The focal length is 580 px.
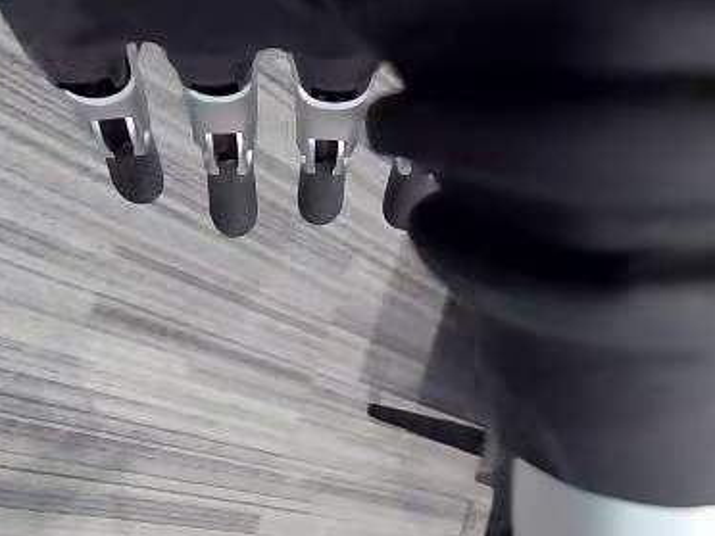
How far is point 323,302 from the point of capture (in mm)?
802

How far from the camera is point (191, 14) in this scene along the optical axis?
7.5 cm

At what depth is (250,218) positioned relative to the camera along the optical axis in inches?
6.77

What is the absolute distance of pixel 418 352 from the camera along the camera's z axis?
94.7 cm

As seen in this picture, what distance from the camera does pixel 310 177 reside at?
0.16 meters

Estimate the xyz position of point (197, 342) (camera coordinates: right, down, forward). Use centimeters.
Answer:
(-19.1, 9.0, 67.0)

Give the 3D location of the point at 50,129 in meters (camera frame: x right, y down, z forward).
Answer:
(-0.298, -0.134, 0.548)

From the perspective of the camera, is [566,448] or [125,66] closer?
[566,448]

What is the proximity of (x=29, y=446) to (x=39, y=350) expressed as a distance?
9.7cm

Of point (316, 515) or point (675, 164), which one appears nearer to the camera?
point (675, 164)

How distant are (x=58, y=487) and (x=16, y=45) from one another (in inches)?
17.15

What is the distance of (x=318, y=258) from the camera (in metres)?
0.79

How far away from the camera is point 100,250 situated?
1.925 feet

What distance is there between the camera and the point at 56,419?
0.56 metres

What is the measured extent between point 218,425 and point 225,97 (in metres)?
0.63

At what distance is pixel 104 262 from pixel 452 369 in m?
0.62

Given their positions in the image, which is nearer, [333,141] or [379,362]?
[333,141]

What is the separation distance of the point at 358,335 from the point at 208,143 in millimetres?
724

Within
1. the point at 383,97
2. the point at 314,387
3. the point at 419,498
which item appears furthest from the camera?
the point at 419,498

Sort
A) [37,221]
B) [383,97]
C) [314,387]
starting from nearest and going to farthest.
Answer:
[383,97]
[37,221]
[314,387]

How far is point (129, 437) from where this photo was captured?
24.38 inches

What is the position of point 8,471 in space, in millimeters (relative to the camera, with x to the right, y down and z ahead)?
(-342, 200, 534)
